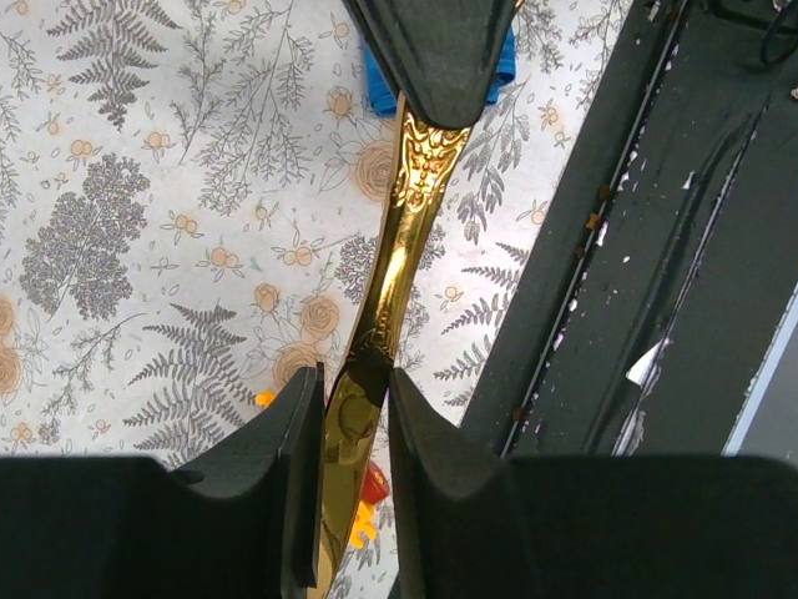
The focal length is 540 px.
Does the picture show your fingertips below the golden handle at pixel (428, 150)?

Yes.

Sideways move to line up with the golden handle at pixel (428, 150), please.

About 1.7 centimeters to the right, I think.

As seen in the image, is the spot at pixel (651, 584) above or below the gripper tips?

The spot at pixel (651, 584) appears below the gripper tips in the image.

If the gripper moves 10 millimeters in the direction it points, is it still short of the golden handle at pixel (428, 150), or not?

yes

